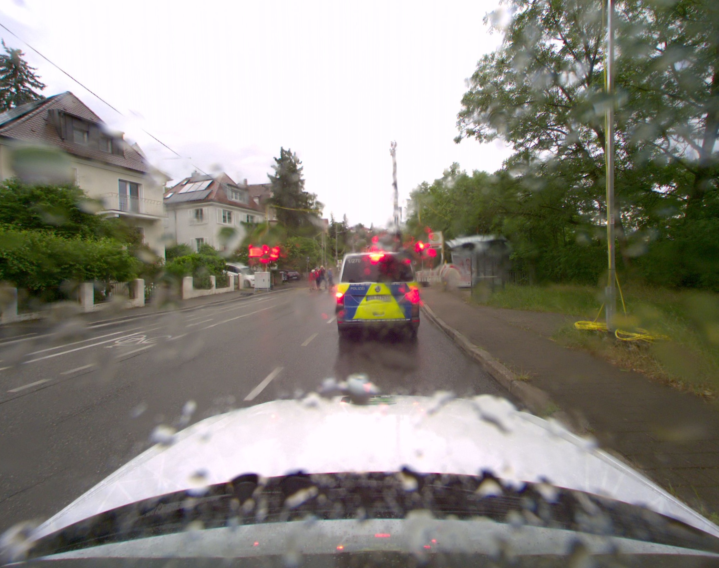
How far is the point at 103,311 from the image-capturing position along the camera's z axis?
41.5 feet

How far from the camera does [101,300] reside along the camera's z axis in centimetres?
1305

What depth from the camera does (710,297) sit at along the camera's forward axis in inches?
378

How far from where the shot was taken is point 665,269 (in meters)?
10.8

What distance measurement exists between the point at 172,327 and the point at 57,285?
524cm

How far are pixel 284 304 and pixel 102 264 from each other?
22.3ft

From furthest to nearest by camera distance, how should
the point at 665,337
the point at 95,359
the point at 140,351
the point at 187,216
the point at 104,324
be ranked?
the point at 187,216 > the point at 104,324 > the point at 140,351 > the point at 95,359 > the point at 665,337

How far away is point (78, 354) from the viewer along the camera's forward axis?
6.34m

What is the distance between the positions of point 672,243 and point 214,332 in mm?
14141

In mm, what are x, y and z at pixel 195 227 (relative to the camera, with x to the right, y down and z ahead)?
(-17260, -5915, 35094)

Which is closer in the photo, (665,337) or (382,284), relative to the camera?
(665,337)

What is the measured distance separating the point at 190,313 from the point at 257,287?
10890 millimetres

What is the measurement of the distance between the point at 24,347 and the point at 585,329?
35.3 feet

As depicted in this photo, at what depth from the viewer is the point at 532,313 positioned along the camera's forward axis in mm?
9755

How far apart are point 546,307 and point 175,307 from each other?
46.3ft

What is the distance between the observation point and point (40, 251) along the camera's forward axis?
10363 mm

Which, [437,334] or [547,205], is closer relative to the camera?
[437,334]

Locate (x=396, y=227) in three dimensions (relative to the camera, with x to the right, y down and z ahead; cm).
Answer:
(631, -961, 5688)

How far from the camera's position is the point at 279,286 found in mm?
29303

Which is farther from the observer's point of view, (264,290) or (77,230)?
(264,290)

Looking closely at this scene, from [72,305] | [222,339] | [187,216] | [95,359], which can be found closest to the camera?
[95,359]

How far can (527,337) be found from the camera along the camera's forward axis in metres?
6.50

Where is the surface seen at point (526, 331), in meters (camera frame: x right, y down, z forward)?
(3.59, 1.00, 7.20)
